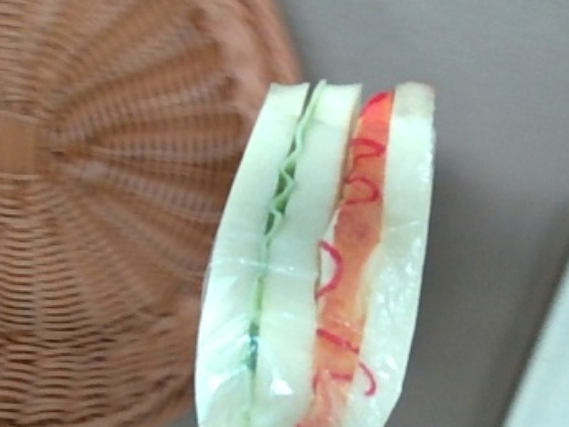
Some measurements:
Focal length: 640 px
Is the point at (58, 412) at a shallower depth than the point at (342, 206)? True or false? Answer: false
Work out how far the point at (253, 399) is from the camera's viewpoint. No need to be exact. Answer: 129 millimetres
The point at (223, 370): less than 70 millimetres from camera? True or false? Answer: false
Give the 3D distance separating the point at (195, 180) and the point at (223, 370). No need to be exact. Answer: 193 millimetres
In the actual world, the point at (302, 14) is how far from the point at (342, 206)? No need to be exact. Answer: 180 millimetres
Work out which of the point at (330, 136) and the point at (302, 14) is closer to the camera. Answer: the point at (330, 136)
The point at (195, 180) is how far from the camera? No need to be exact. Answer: 318 millimetres
